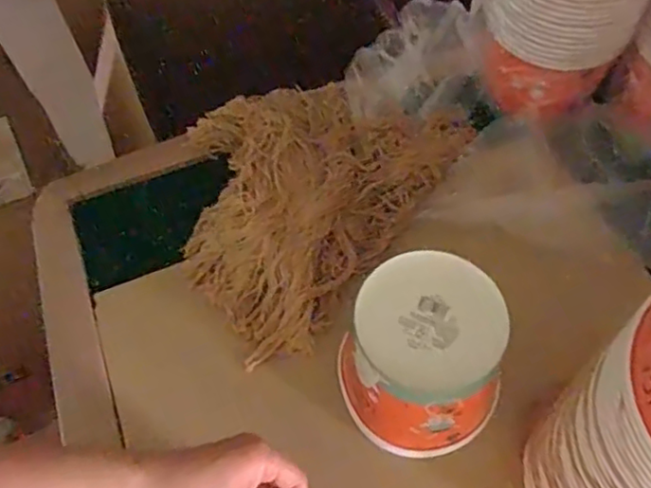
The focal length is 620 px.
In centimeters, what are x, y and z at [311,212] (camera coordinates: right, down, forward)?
(-1.6, -3.5, 70.0)

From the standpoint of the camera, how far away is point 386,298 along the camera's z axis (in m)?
0.544

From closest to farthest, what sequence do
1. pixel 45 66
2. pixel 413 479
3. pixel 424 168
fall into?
pixel 413 479 < pixel 424 168 < pixel 45 66

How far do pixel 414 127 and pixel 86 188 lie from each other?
42.7 cm

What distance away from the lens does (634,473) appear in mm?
386

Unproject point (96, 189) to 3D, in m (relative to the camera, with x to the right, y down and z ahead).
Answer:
(-0.295, -0.069, 0.798)

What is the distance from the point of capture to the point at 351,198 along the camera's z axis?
2.352ft

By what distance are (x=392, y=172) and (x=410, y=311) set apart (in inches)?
10.02

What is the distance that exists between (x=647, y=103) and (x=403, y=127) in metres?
0.291

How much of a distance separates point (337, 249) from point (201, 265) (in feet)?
0.516

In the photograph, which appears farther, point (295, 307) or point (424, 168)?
point (424, 168)

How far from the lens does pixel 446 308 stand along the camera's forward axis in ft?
1.758

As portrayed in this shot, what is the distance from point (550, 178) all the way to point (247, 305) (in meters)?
0.387

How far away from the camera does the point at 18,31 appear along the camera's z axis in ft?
3.846

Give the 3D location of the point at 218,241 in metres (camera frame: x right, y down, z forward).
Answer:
(-0.123, -0.003, 0.713)

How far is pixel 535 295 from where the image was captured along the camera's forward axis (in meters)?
0.668

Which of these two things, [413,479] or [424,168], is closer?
[413,479]

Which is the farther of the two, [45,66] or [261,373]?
[45,66]

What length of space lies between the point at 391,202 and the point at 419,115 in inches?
5.65

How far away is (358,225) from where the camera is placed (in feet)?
2.334

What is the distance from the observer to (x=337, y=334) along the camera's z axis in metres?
0.672

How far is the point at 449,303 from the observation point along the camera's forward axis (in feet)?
1.760

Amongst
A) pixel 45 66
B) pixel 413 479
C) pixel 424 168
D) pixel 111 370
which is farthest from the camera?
pixel 45 66
